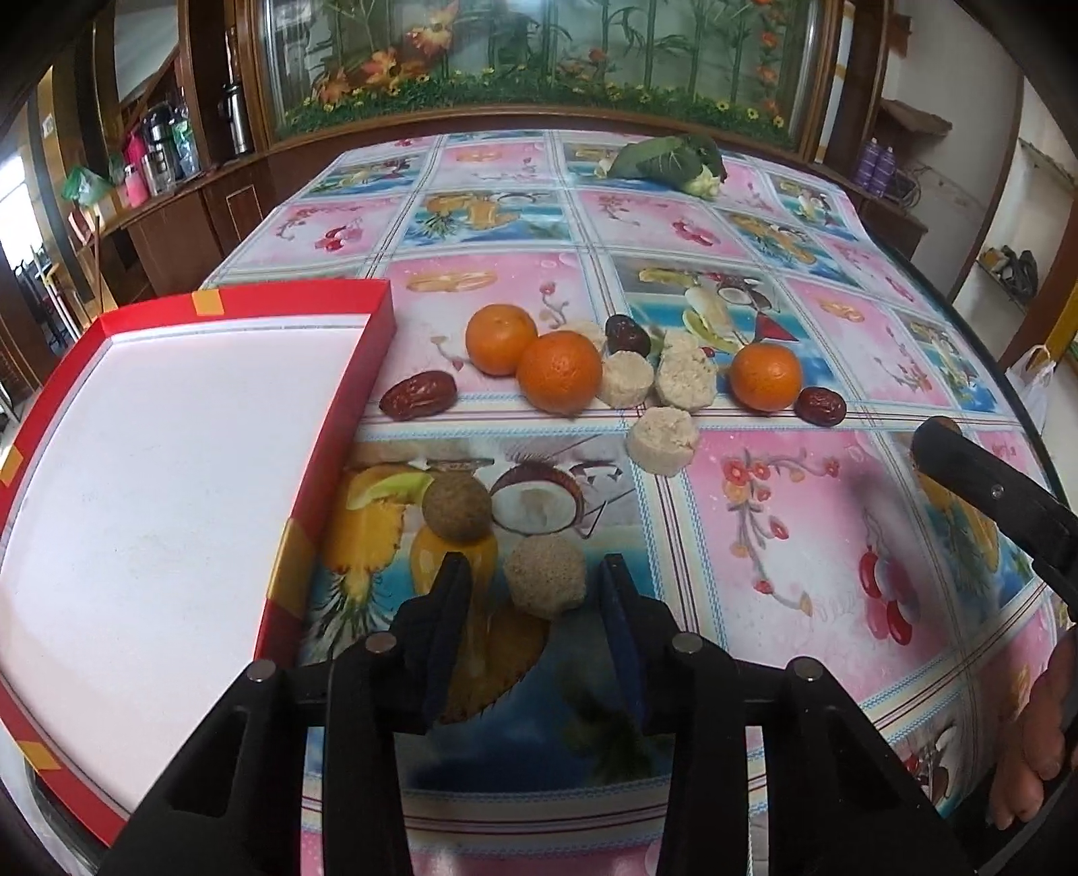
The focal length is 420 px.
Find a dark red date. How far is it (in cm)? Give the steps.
Pixel: (424, 393)
Opposite edges: (379, 405), (456, 386)
Span in pixels = √((456 − 379)² + (405 − 386)²) = 79 px
True span ≈ 3.2 cm
Distance = focal length × true span ÷ span in pixels = 420 × 3.2 ÷ 79 = 17.0 cm
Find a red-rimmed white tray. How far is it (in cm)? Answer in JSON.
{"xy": [222, 439], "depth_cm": 14.7}
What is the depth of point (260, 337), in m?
0.19
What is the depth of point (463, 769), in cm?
9.2
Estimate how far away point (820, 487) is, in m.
0.15
